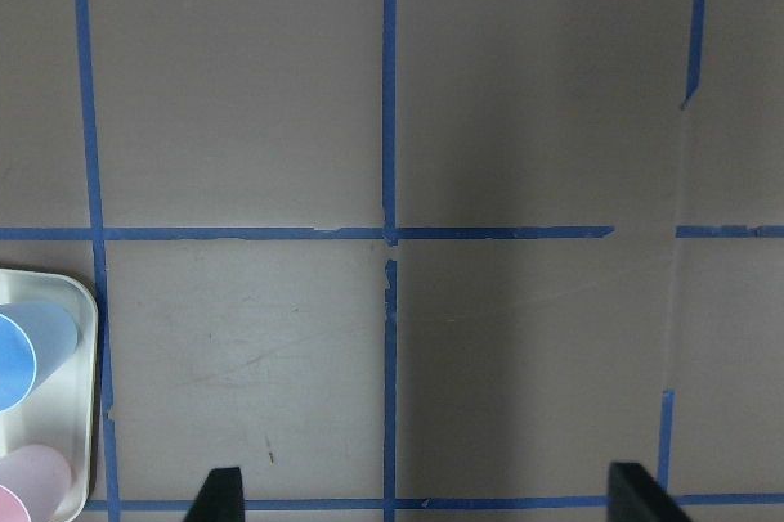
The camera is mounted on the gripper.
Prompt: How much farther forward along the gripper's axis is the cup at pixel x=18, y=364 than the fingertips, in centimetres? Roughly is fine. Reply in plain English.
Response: The along-axis distance from the fingertips to the cup at pixel x=18, y=364 works out to 32 cm.

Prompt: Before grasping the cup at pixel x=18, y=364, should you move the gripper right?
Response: nope

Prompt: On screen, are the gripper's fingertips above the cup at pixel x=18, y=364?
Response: Nope.

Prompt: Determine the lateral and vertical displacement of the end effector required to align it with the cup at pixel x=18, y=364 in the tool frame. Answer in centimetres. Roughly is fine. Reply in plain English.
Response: The in-plane displacement from the gripper axis to the cup at pixel x=18, y=364 amounts to 30 cm left and 6 cm down.

